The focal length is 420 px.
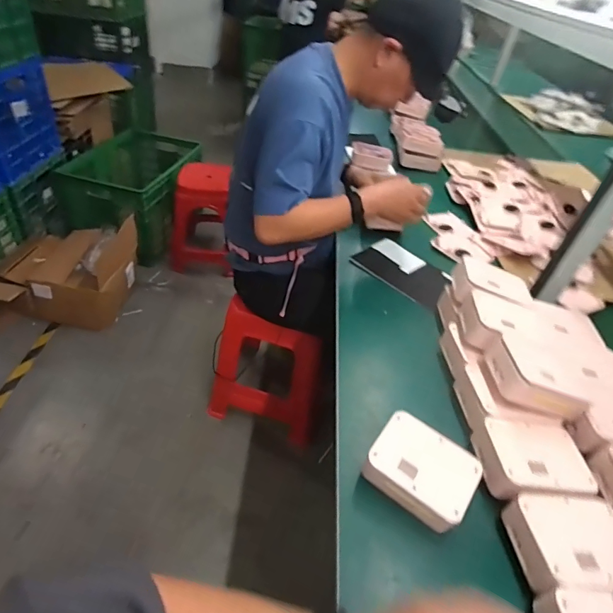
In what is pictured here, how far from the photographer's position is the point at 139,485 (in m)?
1.20

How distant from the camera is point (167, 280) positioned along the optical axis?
1941 millimetres

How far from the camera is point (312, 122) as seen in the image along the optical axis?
2.622 feet

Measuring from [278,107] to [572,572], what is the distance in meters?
0.82

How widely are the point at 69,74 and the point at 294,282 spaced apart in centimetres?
173.1

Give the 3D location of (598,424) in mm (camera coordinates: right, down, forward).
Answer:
(408, 167, 637)

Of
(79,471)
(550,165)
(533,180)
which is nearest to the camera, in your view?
(79,471)

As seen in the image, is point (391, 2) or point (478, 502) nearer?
point (478, 502)

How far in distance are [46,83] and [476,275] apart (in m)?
2.00

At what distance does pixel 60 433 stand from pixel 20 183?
1.09 metres

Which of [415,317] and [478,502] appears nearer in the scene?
[478,502]

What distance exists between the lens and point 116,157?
2.09 metres

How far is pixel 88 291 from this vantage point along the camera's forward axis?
1.61m

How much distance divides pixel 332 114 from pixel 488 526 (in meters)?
0.73

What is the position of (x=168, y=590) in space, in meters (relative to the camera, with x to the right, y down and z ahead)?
(-0.122, 0.247, 0.351)

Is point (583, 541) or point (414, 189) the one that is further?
point (414, 189)

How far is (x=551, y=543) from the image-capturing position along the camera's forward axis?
0.49 m

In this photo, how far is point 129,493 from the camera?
1.16 meters

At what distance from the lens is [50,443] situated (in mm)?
1218

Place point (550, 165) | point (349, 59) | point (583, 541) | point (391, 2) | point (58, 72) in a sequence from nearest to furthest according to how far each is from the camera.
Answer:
1. point (583, 541)
2. point (391, 2)
3. point (349, 59)
4. point (550, 165)
5. point (58, 72)

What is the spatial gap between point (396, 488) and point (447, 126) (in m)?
2.44

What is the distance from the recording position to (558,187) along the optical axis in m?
1.28

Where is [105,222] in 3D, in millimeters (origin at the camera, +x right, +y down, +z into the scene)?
(-1007, -419, 1982)
